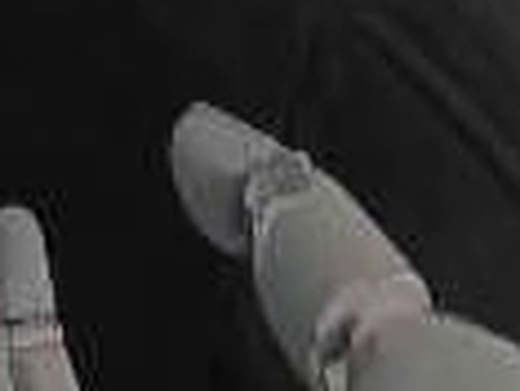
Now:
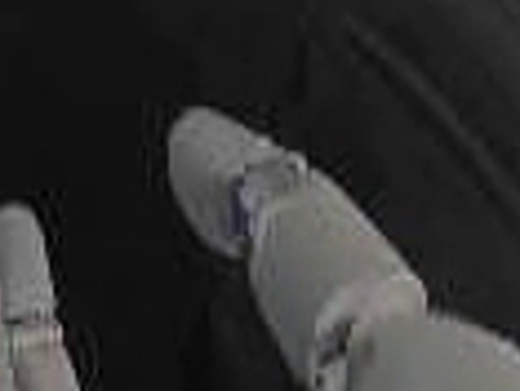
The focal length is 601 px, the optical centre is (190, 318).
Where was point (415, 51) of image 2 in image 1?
[426, 42]
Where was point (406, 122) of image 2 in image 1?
[420, 113]
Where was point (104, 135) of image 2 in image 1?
[128, 138]
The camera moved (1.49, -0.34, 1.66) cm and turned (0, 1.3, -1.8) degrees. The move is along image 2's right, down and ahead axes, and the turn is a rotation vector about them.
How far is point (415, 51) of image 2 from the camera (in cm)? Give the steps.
Same point in image 1: (426, 42)
Lens distortion: too large to triangulate
Estimated depth ≈ 100.5 cm
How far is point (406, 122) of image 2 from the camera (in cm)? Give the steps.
Same point in image 1: (420, 113)
Lens distortion: too large to triangulate
Estimated depth ≈ 93.5 cm
